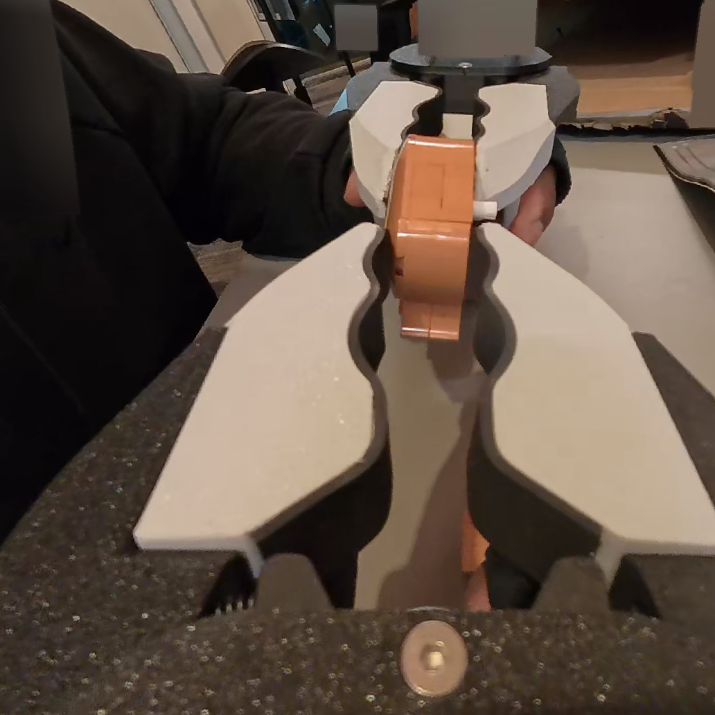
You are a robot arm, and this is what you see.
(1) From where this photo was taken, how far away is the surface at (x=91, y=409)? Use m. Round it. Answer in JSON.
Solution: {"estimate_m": 0.31}
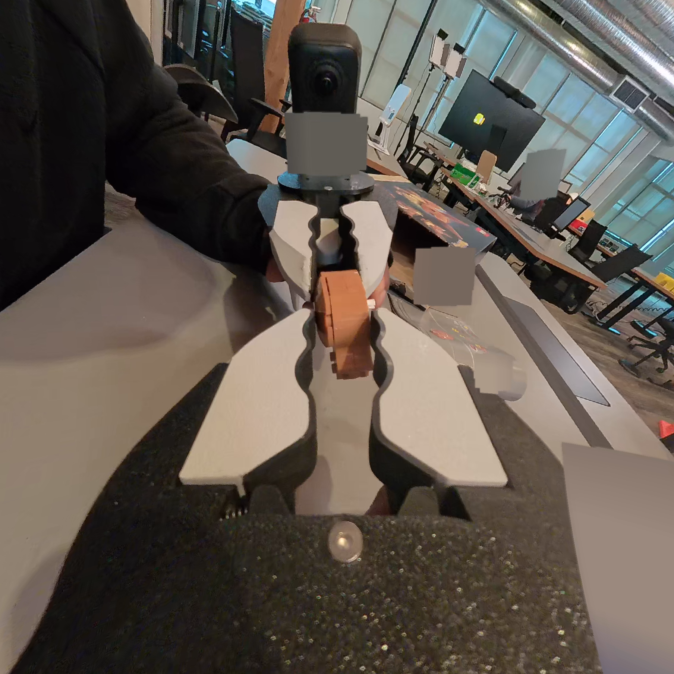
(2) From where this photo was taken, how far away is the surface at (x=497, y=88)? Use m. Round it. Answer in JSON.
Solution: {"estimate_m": 4.14}
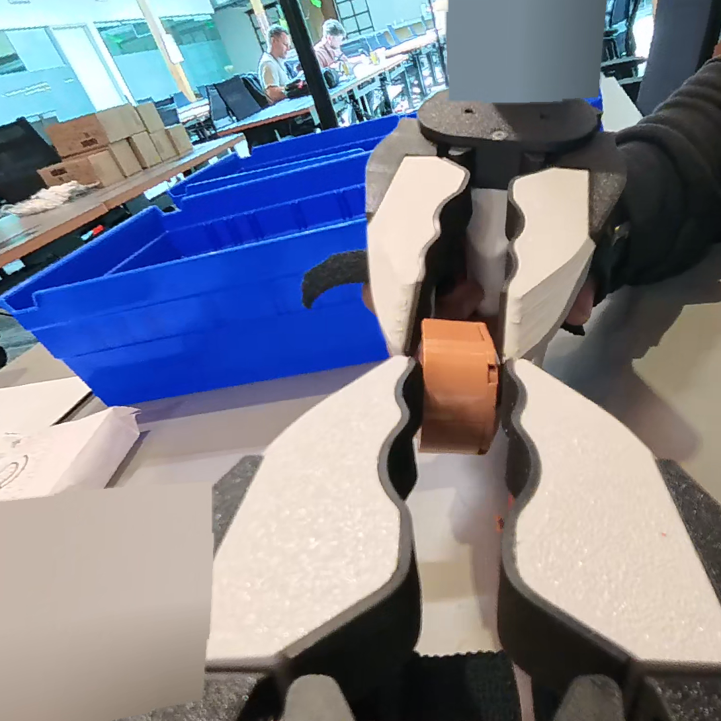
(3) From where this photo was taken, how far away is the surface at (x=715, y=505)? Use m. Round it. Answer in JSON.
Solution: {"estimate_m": 0.07}
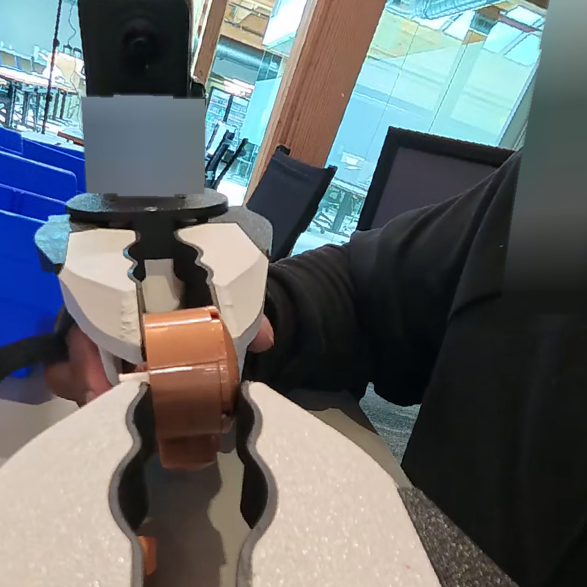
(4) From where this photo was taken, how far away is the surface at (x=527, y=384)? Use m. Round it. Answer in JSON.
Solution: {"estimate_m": 0.32}
